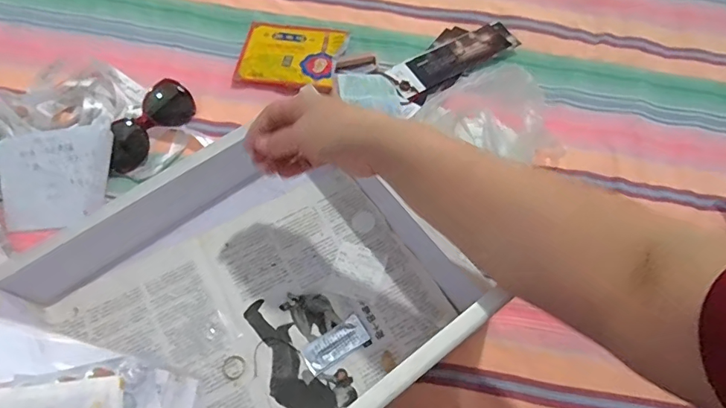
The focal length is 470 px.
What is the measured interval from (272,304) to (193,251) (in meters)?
0.110

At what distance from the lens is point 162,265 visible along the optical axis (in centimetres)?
52.0

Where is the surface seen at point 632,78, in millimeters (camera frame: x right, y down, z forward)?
(377, -176, 663)

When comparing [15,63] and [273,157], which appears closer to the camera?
[273,157]

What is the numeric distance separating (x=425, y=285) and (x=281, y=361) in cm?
17.0

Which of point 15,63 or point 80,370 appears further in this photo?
point 15,63

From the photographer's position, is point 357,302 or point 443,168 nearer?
point 443,168

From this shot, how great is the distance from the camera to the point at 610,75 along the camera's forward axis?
66.7 cm

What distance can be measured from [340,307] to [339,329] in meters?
0.024

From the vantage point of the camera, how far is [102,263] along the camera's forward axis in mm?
496

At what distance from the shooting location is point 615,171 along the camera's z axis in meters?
0.591

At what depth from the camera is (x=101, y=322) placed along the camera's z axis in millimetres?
490

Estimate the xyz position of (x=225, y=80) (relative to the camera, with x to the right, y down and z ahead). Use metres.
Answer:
(-0.185, -0.166, 0.632)

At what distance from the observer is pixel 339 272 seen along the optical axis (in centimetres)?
52.1

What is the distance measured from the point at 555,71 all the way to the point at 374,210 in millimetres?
342

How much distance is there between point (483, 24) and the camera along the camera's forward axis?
0.690 meters

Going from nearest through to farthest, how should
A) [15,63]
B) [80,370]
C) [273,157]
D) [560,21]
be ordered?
[80,370]
[273,157]
[15,63]
[560,21]

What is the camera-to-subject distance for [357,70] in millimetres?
647

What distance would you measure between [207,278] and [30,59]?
1.335ft

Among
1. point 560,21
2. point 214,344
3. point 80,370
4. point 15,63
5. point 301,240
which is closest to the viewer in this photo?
point 80,370

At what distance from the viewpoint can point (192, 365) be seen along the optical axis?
1.556 ft

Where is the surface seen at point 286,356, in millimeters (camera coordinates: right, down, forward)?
(-78, 155, 481)

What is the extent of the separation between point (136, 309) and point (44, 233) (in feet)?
0.515
